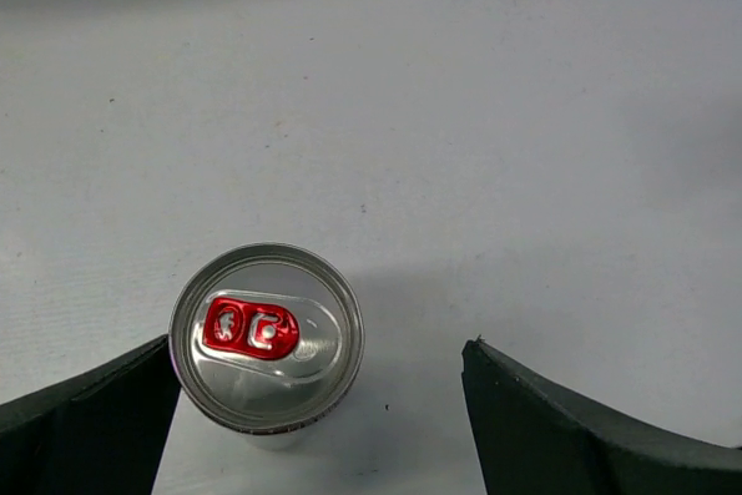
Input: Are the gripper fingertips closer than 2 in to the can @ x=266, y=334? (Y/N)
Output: Y
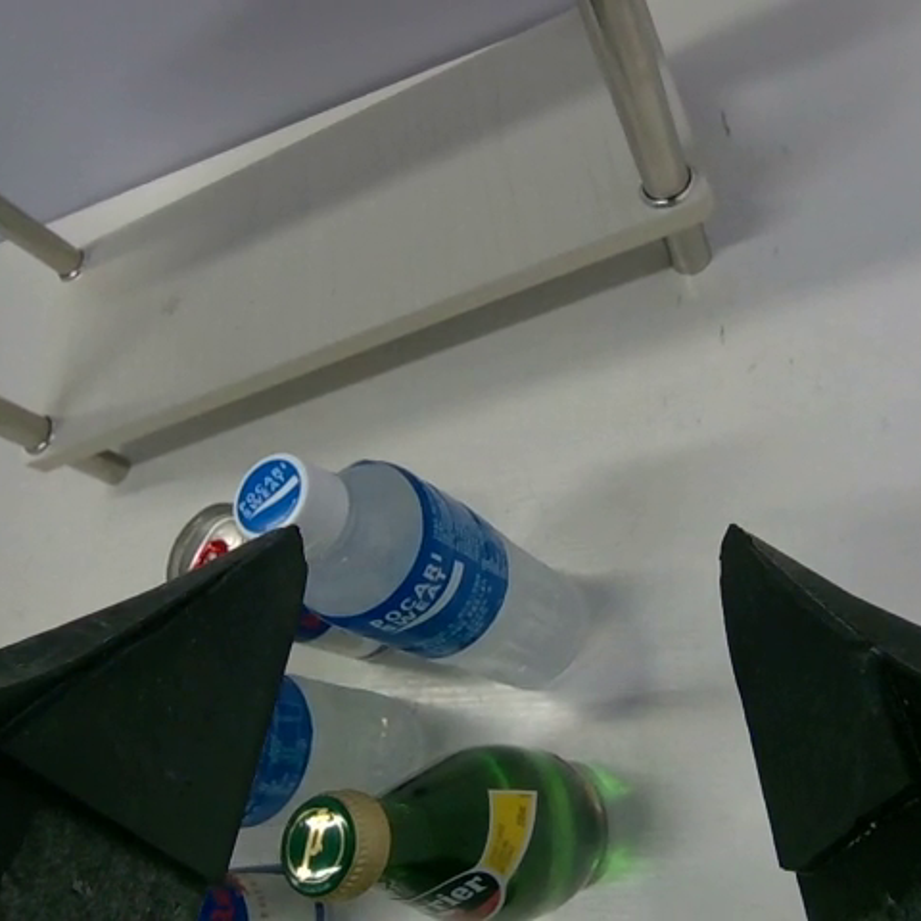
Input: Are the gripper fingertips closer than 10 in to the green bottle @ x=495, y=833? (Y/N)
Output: Y
